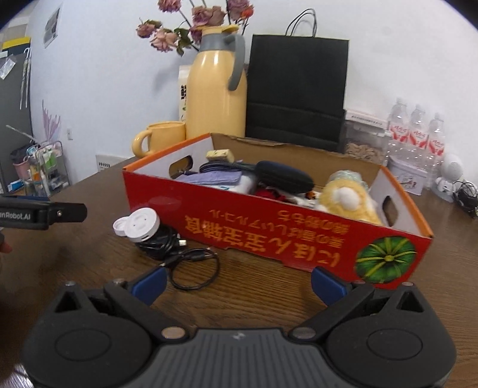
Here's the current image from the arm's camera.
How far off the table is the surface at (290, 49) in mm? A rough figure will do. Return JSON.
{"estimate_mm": 286}

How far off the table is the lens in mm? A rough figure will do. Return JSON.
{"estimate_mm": 154}

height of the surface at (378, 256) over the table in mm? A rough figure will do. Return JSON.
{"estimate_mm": 41}

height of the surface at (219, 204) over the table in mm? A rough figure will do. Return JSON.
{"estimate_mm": 57}

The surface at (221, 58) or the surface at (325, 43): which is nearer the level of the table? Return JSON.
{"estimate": "surface at (221, 58)"}

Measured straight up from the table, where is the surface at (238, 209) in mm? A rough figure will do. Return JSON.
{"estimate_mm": 56}

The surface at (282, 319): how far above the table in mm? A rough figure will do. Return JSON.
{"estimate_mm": 0}

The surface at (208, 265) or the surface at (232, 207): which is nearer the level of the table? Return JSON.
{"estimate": "surface at (208, 265)"}

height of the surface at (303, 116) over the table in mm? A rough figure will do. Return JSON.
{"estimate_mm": 111}

